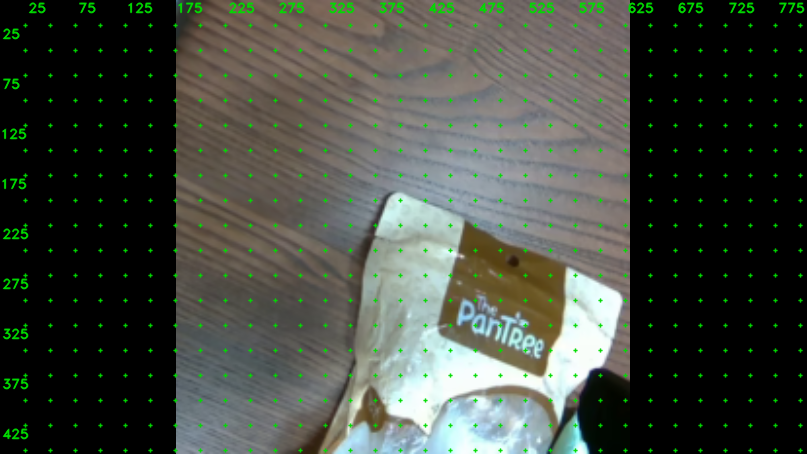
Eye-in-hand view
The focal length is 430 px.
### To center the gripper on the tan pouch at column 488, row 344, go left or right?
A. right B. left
A

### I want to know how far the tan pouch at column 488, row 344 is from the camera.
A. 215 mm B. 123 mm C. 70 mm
A

